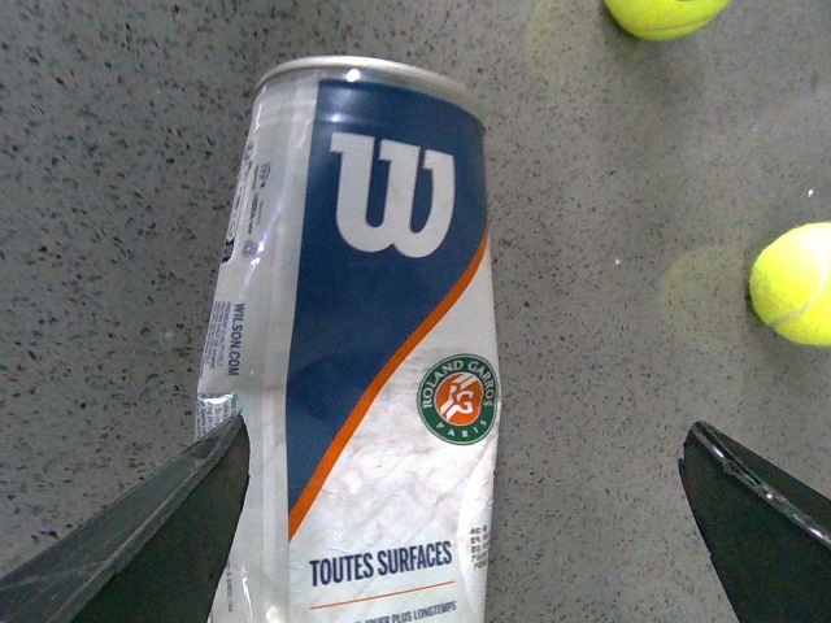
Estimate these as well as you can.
Question: Sorting items by how far they are from the camera, farthest first, does the ball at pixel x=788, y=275 come after the round logo?
Answer: No.

Question: From the viewpoint of someone facing the lens, which side is the round logo on when compared to the ball, right or left?
Answer: Right.

Question: If the image is given a quarter turn clockwise, would the round logo end up above or below the ball?
Answer: Above.

Question: Would it be a mistake to say the round logo is farther from the camera than the ball?
Answer: Yes.

